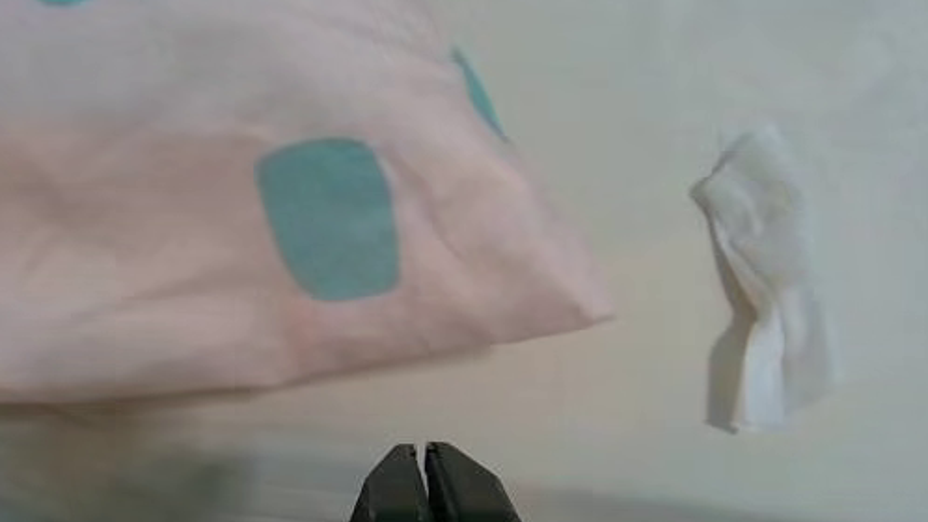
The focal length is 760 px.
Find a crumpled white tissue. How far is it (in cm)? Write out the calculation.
Position in the image: (766, 284)
Edge pixels: (741, 136), (787, 419)
Size in the image = √((787 - 741)² + (419 - 136)²) = 287 px
True size ≈ 11.7 cm
Depth = focal length × true size / size in the image = 760 × 11.7 / 287 = 31.0 cm
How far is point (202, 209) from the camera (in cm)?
21.1
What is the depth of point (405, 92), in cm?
21.1
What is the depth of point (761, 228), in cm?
29.9
